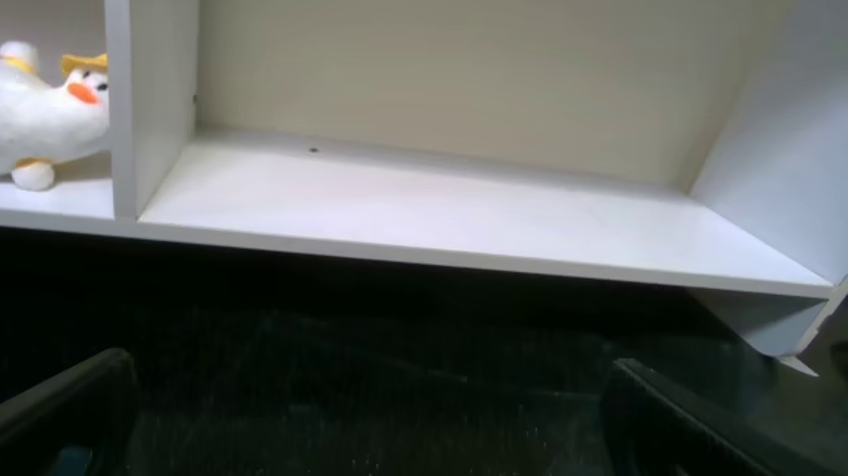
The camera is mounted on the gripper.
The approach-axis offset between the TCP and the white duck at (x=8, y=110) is eight inches.
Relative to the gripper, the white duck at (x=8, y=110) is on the left.
